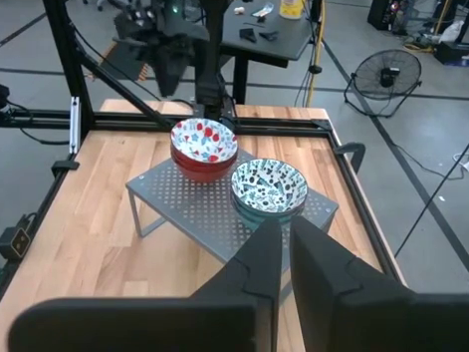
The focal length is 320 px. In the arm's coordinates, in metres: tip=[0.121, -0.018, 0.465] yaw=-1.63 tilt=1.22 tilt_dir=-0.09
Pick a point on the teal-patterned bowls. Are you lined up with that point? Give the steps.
Teal-patterned bowls: pixel (269, 187)
Where the gripper would land if lowered straight down: below the image
Error right in the image ≈ 0.033 m
Error up in the image ≈ 0.289 m
Image right, in the arm's axes = (cos(yaw), sin(yaw)) = (cos(-1.63), sin(-1.63)) = (-0.059, -0.998)
Image up, in the arm's axes = (-sin(yaw), cos(yaw)) = (0.998, -0.059)
Move = error right · image right + error up · image up = 0.033 · (-0.059, -0.998) + 0.289 · (0.998, -0.059) = (0.286, -0.050) m
Target = tip + move = (0.121, -0.018) + (0.286, -0.050) = (0.407, -0.068) m
Distance to move = √(0.286² + (-0.050)²) = 0.290 m
Lined up (within 0.02 m)? 0.290 ≥ 0.02, so no
